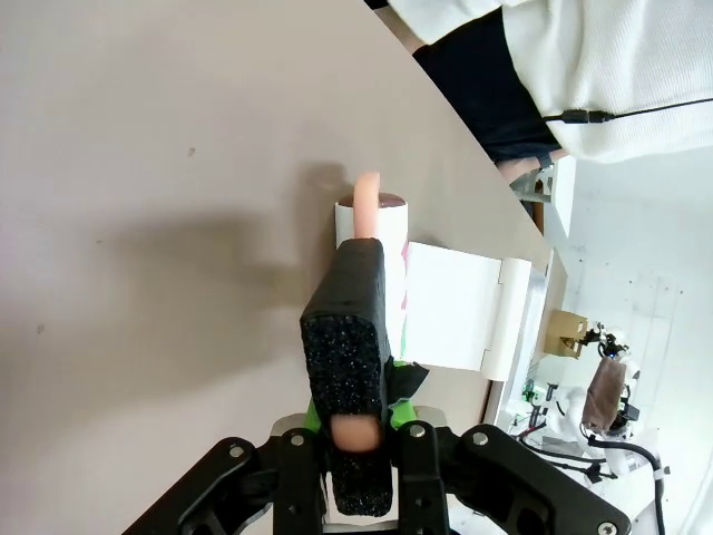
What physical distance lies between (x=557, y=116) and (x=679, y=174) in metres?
3.53

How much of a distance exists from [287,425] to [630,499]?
4.26 m

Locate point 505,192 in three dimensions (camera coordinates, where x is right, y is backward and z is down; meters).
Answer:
(0.214, -0.572, -0.145)

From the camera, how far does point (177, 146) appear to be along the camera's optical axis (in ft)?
0.50

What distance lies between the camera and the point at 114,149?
0.421 feet

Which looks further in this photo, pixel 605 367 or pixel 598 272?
pixel 598 272

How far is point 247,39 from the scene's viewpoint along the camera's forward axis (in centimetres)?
16.5

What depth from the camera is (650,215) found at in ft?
10.54

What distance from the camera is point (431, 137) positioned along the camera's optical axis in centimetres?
34.0

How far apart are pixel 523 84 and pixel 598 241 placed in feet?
12.04

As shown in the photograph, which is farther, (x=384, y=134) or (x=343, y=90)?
(x=384, y=134)

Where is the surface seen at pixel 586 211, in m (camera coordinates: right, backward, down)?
(2.243, -3.591, -0.774)

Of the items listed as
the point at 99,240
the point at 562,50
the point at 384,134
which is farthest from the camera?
the point at 562,50

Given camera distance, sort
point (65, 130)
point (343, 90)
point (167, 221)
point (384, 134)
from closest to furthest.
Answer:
point (65, 130) < point (167, 221) < point (343, 90) < point (384, 134)

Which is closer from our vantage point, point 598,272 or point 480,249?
point 480,249

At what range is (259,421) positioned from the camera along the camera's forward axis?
0.737 ft

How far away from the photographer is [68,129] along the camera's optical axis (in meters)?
0.11

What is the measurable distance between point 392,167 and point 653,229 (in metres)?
4.05

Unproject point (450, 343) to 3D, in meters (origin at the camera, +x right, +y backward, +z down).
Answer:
(0.076, -0.343, 0.048)

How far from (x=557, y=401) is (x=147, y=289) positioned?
254.5cm

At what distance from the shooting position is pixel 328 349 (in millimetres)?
99

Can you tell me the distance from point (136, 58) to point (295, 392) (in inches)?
8.11

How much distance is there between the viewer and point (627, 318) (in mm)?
3309
